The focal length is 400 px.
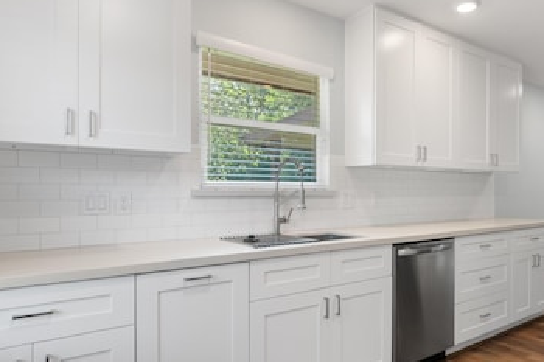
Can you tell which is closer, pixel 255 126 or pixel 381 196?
pixel 255 126

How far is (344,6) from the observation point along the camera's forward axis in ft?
9.53

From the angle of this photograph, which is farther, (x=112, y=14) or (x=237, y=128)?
(x=237, y=128)

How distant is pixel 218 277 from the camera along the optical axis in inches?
74.1

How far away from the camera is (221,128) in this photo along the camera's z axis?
2632 mm

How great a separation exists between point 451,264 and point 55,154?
2.48 meters

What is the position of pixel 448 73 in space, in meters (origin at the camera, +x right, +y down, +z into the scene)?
(1.50, -0.90, 3.20)

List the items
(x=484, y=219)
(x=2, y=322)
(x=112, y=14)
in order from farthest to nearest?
(x=484, y=219)
(x=112, y=14)
(x=2, y=322)

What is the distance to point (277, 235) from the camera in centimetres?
257

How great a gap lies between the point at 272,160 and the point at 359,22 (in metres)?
1.23

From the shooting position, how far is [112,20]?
80.3 inches

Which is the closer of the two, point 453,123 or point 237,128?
point 237,128

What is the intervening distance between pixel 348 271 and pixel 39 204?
1578 mm

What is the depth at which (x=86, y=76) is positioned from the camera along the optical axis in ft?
6.49

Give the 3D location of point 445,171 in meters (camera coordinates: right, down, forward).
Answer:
(1.70, -0.09, 3.65)

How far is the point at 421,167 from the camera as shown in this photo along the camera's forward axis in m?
3.11

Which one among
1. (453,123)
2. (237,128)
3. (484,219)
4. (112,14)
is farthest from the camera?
(484,219)

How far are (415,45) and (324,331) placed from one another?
2.22m

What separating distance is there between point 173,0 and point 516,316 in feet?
11.3

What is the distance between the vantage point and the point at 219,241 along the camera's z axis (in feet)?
7.79

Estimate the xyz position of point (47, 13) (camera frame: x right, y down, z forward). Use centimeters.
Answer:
(-90, -69, 192)

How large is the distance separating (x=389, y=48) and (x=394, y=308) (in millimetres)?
1839

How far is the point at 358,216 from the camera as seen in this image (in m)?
3.11
